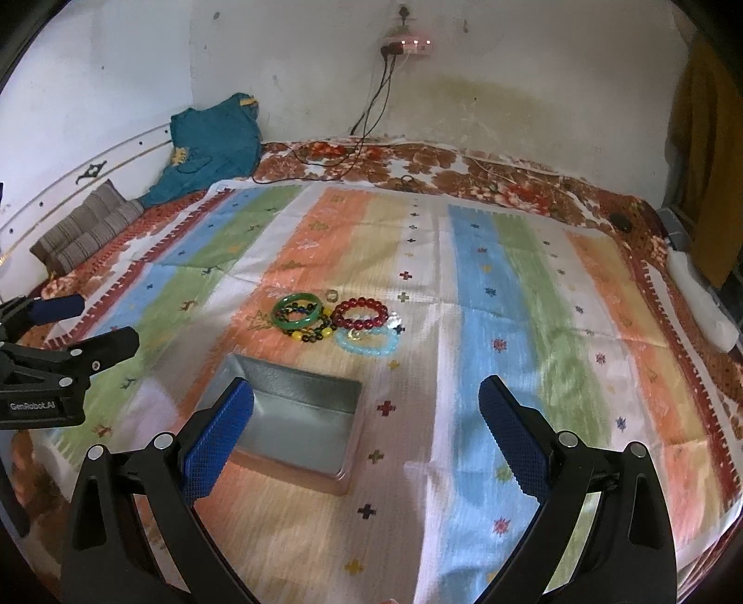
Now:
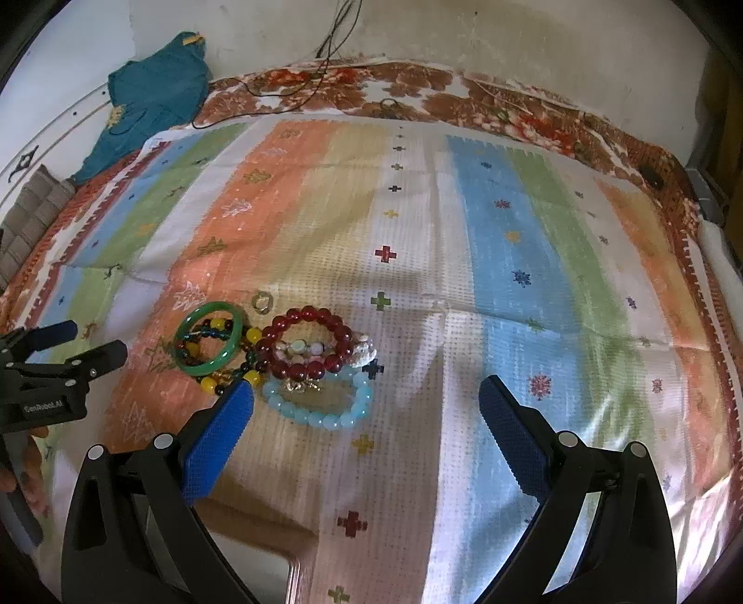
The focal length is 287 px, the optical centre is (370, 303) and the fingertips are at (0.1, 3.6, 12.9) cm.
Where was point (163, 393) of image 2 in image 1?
[261, 340]
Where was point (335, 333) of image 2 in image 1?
[377, 310]
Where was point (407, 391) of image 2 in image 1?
[418, 340]
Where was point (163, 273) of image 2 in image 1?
[256, 276]
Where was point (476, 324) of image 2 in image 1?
[457, 309]
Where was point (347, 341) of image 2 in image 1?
[384, 314]
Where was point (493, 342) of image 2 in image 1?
[468, 318]
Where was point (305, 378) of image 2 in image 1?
[361, 330]
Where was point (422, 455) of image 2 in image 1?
[427, 369]
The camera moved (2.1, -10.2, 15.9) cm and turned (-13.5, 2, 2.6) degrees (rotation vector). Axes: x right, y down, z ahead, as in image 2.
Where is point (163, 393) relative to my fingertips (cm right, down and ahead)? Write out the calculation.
Match in image 1: (261, 340)
Lens distortion: too large to triangulate
Estimated depth ≈ 18.1 cm
Right of the camera ≈ -17.0 cm
Down from the camera ≈ 7.3 cm
Offset = (right, down, depth) − fingertips = (-17.0, 7.3, 18.1) − (0.1, 3.6, 12.9) = (-17.1, 3.7, 5.2) cm
Between the fingers? no
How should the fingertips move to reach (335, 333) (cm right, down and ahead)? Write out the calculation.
Match in image 1: (377, 310)
Lens distortion: small
Corrected for the turn = (377, 310) rotated by (13.5, -2, -2.6) degrees = (366, 241)
Shift in y = 241 − 333 = -92 px
Pixels from centre = 241 − 303 = -62 px
Depth = (focal length × move down − pixels from centre × move ahead) ÷ shift = (287 × (-10.2) − (-62) × 15.9) ÷ (-92) = (-2927.4 − (-985.8)) ÷ (-92) = -1941.6 ÷ (-92) = 21.1 cm
Right of the camera = (x − centre x) × depth ÷ focal length = (335 − 370) × 21.1 ÷ 287 = -2.6 cm
Down from the camera = (y − centre y) × depth ÷ focal length = (333 − 303) × 21.1 ÷ 287 = 2.2 cm
Offset = (right, down, depth) − fingertips = (-2.6, 2.2, 21.1) − (0.1, 3.6, 12.9) = (-2.7, -1.4, 8.2) cm
Between the fingers? no
